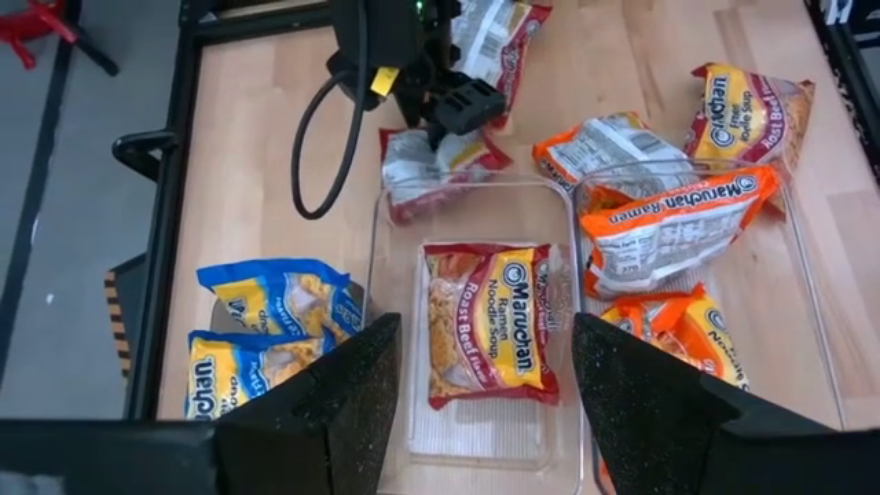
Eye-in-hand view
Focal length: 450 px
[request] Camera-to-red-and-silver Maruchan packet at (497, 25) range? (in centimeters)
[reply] 46.9
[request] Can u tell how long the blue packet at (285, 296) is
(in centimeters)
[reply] 11.7
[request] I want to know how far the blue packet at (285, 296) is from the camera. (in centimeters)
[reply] 34.4
